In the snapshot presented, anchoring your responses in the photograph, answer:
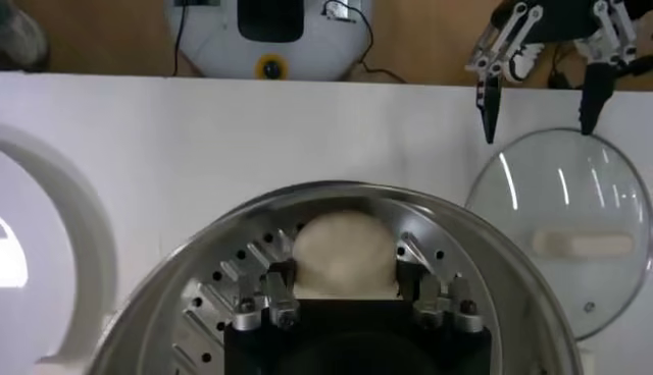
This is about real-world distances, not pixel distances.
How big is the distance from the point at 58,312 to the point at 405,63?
1.148 meters

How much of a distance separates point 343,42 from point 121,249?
0.770m

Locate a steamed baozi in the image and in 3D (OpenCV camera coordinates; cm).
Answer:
(344, 250), at (0.9, 3.9, 22.7)

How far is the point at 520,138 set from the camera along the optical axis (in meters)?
0.444

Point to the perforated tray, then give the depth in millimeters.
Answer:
[210, 307], 237 millimeters

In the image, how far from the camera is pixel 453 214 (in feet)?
0.651

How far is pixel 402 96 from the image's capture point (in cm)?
41.7

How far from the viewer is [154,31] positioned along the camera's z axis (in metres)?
1.101

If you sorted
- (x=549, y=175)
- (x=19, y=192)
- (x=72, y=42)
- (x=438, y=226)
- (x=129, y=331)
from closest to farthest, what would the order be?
(x=129, y=331) < (x=438, y=226) < (x=19, y=192) < (x=549, y=175) < (x=72, y=42)

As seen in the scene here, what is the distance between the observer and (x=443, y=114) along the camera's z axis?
0.427 meters

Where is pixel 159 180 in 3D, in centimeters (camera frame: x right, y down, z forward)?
(-19.1, -1.2, 37.7)

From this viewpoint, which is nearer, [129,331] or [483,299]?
[129,331]

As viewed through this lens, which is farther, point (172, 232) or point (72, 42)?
point (72, 42)

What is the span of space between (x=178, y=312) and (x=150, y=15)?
1.192 meters

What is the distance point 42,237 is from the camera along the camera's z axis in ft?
1.134

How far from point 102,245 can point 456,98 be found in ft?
1.481

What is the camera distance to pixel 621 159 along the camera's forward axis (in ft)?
1.542

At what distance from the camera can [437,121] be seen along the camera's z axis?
426 millimetres

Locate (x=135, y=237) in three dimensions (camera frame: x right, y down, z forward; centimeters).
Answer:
(-21.7, 5.2, 37.4)
